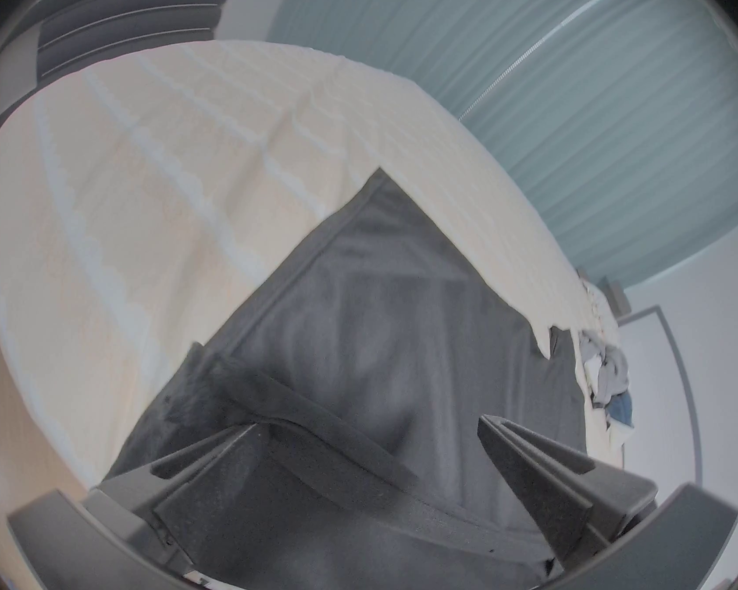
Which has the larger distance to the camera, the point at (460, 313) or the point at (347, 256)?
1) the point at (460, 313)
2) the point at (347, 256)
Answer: 1
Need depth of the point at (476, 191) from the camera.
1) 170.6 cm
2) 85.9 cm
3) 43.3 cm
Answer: 3
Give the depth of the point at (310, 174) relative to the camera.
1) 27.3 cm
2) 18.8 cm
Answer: 2
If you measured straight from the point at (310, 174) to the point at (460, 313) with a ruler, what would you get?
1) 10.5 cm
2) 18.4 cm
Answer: 2
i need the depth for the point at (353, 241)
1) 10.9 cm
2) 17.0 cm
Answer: 2
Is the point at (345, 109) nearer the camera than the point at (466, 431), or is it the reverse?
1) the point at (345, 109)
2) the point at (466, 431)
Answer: 2
